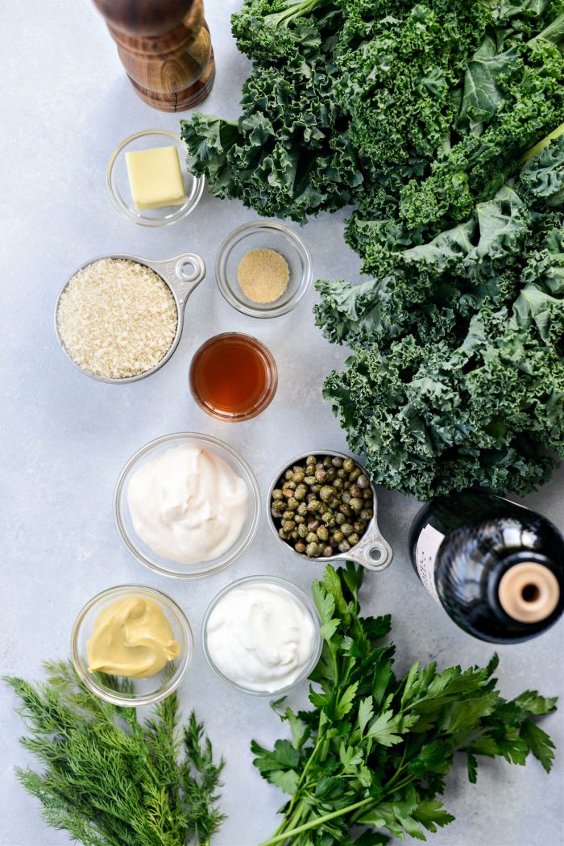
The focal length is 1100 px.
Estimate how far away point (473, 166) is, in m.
0.587
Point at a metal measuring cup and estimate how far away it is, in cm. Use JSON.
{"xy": [175, 285], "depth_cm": 68.3}
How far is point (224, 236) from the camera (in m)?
0.703
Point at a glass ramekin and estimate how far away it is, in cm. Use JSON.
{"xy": [140, 544], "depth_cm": 70.3}
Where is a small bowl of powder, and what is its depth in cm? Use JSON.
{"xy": [263, 269], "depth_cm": 69.4}
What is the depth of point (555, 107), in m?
0.587
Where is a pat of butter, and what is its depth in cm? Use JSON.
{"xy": [155, 177], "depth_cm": 67.7}
